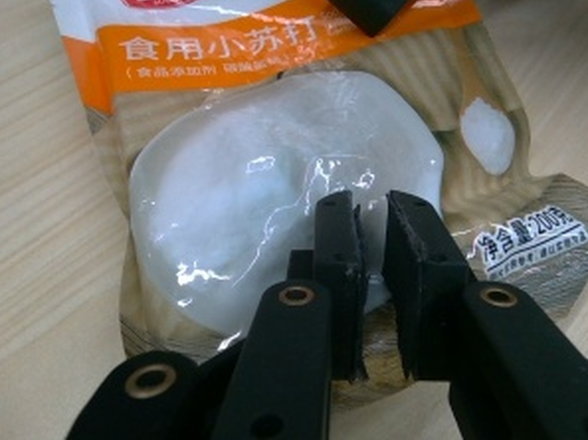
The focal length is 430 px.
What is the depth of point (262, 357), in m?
0.056
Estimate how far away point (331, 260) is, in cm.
7.4
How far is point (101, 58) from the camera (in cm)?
14.3
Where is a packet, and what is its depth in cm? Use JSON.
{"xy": [250, 100], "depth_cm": 13.1}
